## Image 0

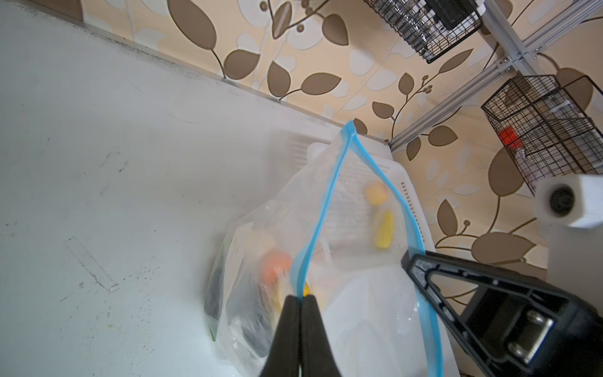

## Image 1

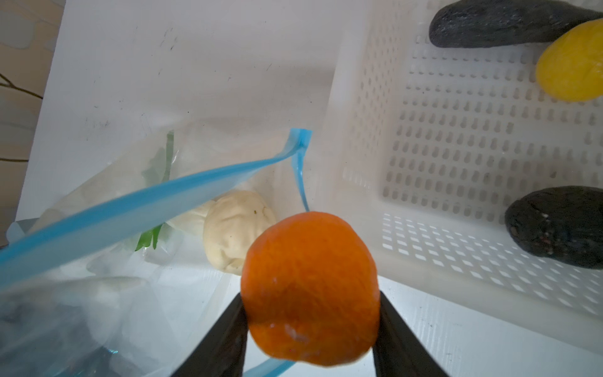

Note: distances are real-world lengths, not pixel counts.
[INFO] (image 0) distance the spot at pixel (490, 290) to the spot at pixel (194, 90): 57.7 cm
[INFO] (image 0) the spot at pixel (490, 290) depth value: 15.0 cm
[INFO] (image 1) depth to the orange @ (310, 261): 7.6 cm
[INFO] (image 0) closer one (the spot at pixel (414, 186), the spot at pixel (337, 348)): The spot at pixel (337, 348)
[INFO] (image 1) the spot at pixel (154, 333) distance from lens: 30.3 cm
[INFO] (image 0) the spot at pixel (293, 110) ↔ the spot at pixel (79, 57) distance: 45.5 cm
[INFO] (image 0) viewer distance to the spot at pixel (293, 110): 63.1 cm
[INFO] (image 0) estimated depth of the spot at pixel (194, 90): 48.2 cm
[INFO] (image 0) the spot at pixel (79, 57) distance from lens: 38.3 cm
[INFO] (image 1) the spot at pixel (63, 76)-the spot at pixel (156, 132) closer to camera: The spot at pixel (156, 132)
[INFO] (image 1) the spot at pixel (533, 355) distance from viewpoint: 18.7 cm
